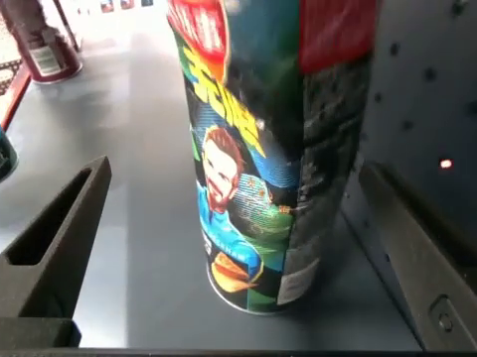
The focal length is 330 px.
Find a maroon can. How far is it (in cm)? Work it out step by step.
Location: (49, 55)
Edge pixels: (18, 46), (55, 28)
Size in pixels = sqrt((55 - 18)^2 + (46 - 28)^2) = 41 px
Real size: about 5.1 cm
Distance = focal length * real size / size in pixels = 330 * 5.1 / 41 = 41.0 cm
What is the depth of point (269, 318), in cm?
20.0
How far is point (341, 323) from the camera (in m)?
0.193
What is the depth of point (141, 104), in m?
0.388
